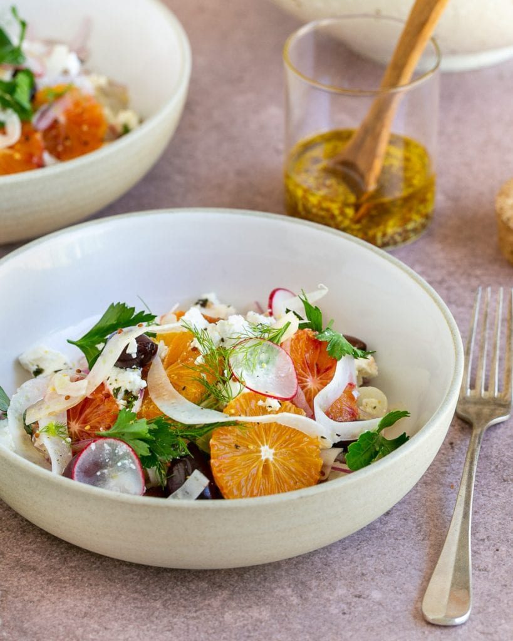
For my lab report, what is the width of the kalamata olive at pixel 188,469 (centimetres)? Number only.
2.0
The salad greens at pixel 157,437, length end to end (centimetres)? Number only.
5.7
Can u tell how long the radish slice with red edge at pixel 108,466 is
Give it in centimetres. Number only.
3.0
